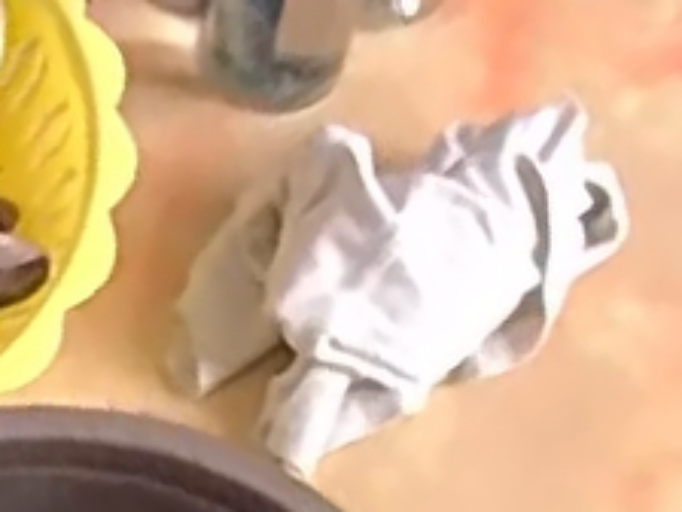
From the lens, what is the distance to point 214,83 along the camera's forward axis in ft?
2.22

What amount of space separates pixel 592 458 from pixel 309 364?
10.5 centimetres

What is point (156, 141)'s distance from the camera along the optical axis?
670mm

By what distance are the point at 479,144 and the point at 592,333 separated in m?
0.08

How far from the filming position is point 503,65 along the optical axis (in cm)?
70.7

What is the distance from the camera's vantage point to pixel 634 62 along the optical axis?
2.338 feet

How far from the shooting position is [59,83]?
2.012 feet

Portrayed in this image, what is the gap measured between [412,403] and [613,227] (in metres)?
0.10

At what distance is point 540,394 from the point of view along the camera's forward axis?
0.63 m

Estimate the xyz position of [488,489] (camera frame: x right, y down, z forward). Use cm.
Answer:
(4.9, 7.9, 61.1)

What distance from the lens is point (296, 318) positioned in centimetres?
58.5

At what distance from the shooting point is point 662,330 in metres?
0.65

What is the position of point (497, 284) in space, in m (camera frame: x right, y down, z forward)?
(0.052, 0.010, 0.611)

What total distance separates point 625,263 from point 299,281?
0.14 m

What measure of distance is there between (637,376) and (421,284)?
96 millimetres

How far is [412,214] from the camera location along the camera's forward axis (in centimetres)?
58.8

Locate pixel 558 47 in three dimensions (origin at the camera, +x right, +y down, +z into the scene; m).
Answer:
(0.083, -0.080, 0.712)

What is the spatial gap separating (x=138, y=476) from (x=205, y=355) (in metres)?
0.10
